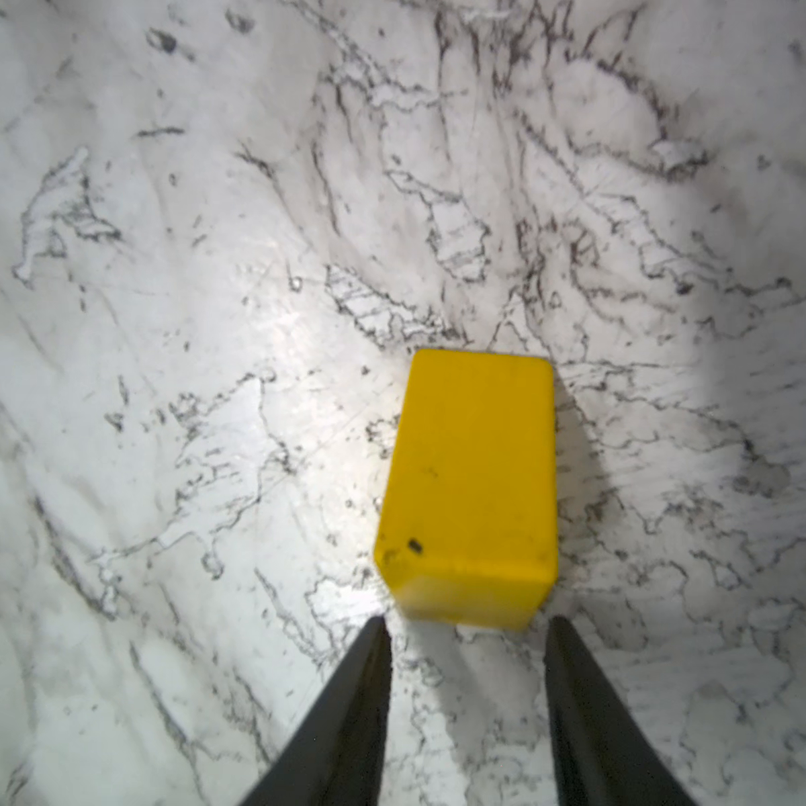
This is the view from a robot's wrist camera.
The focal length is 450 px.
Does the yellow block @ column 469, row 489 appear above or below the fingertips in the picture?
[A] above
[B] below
A
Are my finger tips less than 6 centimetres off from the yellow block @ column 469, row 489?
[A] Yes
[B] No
A
